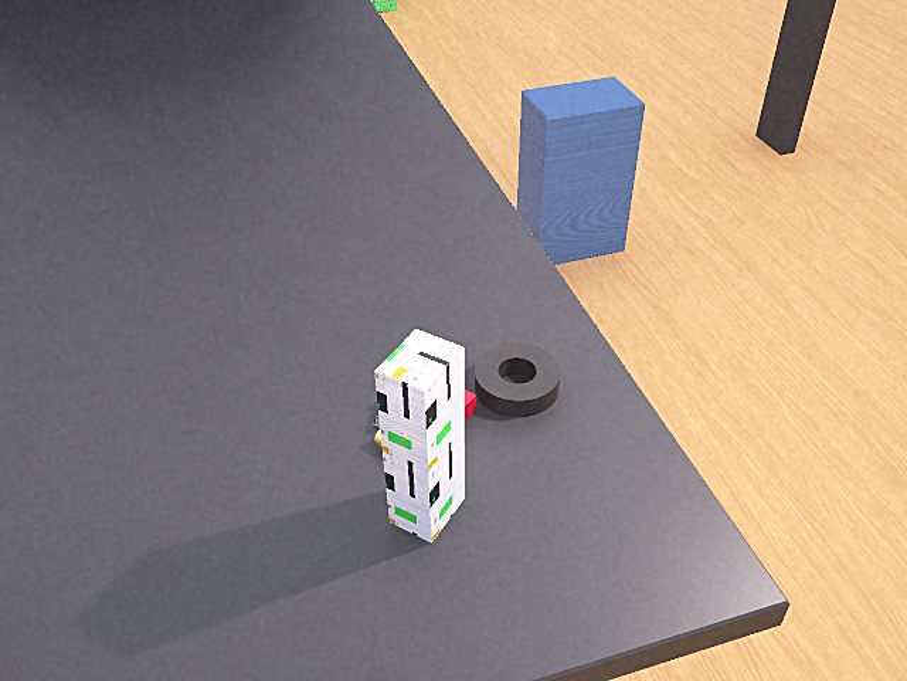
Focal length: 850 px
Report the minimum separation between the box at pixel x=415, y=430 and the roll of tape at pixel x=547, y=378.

roughly 89 millimeters

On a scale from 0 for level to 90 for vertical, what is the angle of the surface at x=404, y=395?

roughly 90°

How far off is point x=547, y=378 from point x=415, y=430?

roughly 198 millimeters

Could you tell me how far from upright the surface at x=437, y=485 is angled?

roughly 0°

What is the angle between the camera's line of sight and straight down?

roughly 49°

